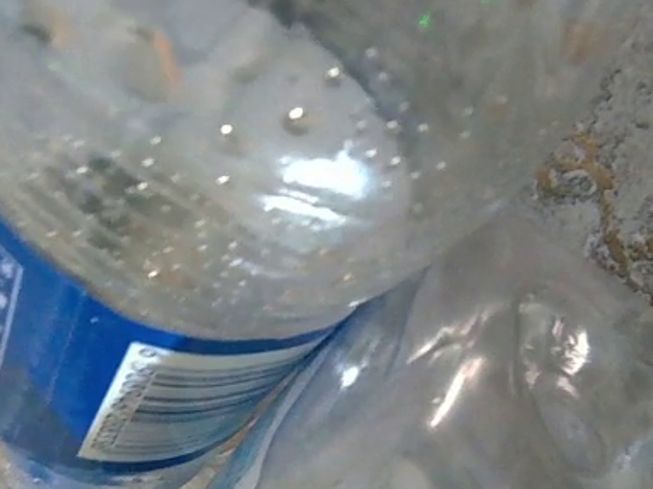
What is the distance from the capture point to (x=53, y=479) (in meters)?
0.090

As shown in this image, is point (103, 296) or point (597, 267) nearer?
point (103, 296)

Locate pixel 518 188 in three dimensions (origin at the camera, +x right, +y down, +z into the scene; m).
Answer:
(0.028, -0.008, 0.095)

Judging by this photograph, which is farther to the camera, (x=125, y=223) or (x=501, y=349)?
(x=501, y=349)

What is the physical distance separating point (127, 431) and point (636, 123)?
0.075m

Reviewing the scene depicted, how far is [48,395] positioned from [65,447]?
0.42 inches

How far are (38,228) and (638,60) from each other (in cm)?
7.4

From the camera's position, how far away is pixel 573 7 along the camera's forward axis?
8.8 centimetres

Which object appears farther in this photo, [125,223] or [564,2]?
[564,2]

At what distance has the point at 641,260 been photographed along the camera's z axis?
9.0cm

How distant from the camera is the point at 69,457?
0.084m

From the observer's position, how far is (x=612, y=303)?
0.093 meters

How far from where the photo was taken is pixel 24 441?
3.34 inches

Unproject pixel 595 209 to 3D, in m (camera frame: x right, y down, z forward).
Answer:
(0.038, -0.005, 0.092)

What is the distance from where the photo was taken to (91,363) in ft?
0.227

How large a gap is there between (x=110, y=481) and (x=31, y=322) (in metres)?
0.033

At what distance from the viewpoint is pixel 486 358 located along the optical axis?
0.103m

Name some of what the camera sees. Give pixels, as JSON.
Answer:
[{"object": "clear bottle", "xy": [510, 481]}]
